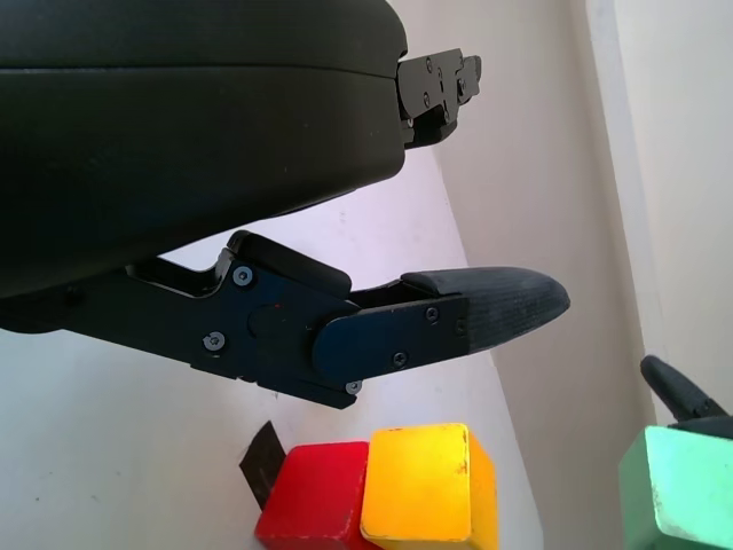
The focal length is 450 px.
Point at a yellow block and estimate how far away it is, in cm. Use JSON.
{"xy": [431, 478], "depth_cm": 17.6}
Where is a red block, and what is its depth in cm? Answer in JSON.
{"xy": [312, 512], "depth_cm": 18.4}
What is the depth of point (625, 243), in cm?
38.4
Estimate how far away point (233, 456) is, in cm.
18.6
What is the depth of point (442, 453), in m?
0.18
